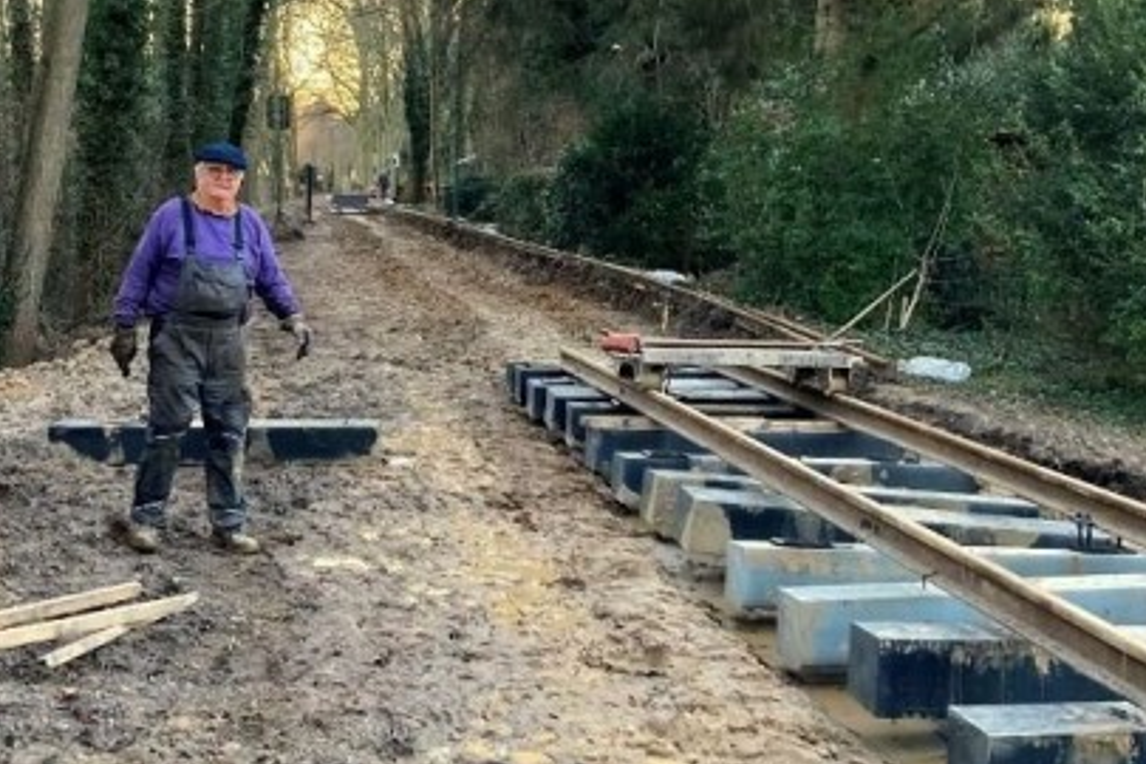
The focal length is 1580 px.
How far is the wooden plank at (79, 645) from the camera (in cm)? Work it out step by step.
Edges: (43, 664), (128, 626)
True size ≈ 33.0 cm
Size in the image = √((128 − 43)² + (664 − 626)²) = 93 px
Distance from the camera = focal length × true size ÷ size in the image = 1580 × 33.0 ÷ 93 = 560.6 cm
